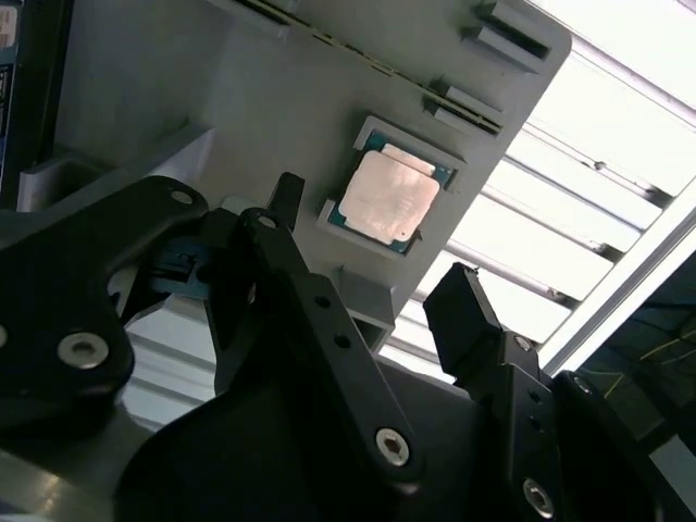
From the camera's point of view, is the surface at [527, 385] more than 13 centimeters away? Return JSON.
=> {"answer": false}
From the camera's point of view, is the surface at [64, 219] more than 16 centimeters away? Return JSON.
=> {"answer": false}
From the camera's point of view, is the surface at [408, 296] more than 65 centimeters away? Return JSON.
=> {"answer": false}
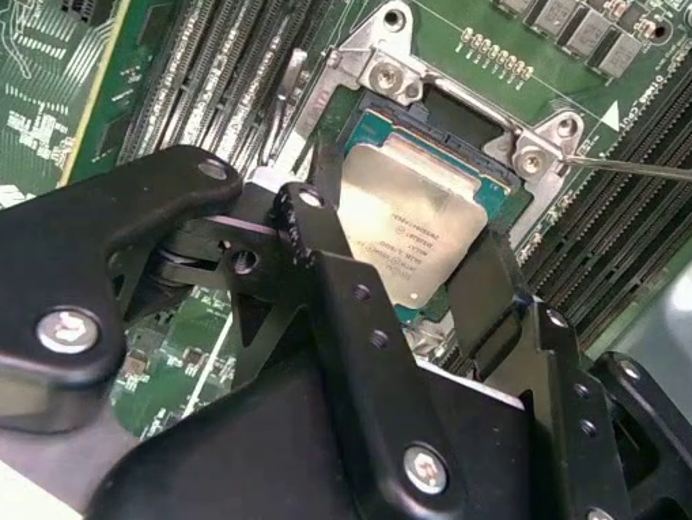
From the camera's point of view, is the surface at [500, 219] more than 20 centimeters away? Return JSON.
=> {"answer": false}
From the camera's point of view, is the surface at [276, 479] more than 10 centimeters away? Return JSON.
=> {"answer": false}
From the camera's point of view, is the surface at [320, 87] more than 22 centimeters away? Return JSON.
=> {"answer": false}
